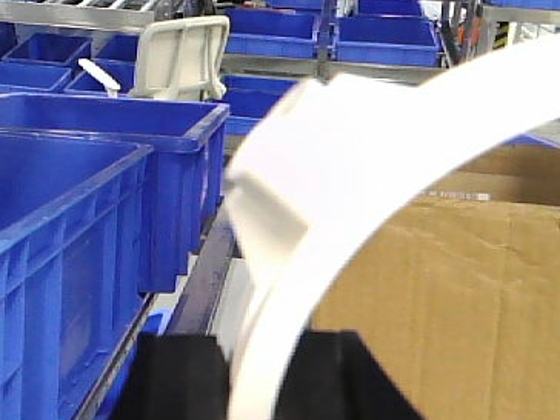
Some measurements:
Q: What depth would a depth sensor at the camera report for the point at (430, 386)?
A: Approx. 0.444 m
Q: What depth would a depth sensor at the camera report for the point at (276, 171)?
A: Approx. 0.108 m
Q: What depth would a depth sensor at the camera report for the point at (326, 190)?
A: Approx. 0.099 m
